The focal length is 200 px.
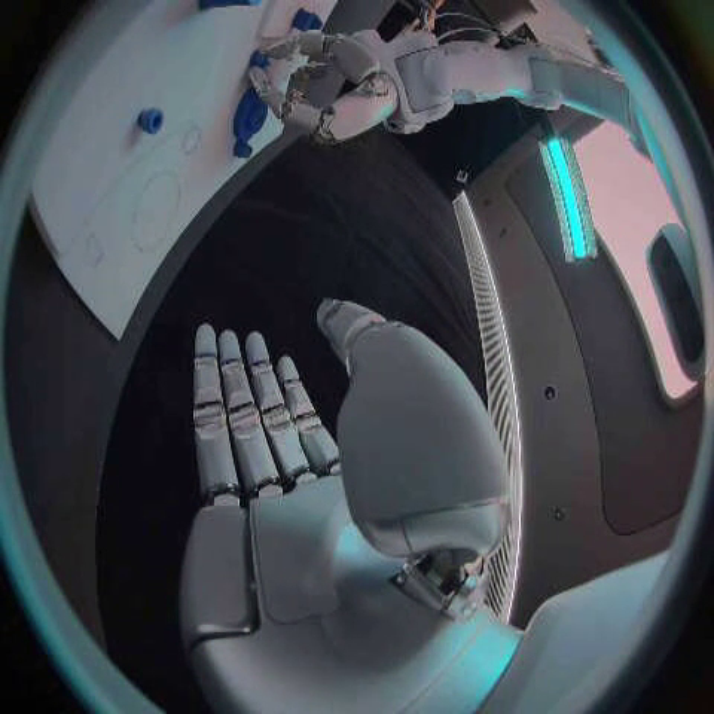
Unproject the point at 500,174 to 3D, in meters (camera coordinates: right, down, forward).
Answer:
(2.000, -1.973, 1.825)

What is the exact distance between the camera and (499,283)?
1.760 meters

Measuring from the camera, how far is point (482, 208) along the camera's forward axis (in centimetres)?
208.7

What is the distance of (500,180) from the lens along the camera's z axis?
182.3cm

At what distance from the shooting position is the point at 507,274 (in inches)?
65.55

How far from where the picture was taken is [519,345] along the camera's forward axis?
144.3 cm

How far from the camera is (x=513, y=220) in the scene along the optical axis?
1.633 metres

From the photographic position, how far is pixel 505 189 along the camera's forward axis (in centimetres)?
175.5

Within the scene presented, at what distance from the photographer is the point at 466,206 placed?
2348 mm

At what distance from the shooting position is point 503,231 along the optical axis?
176.4 centimetres
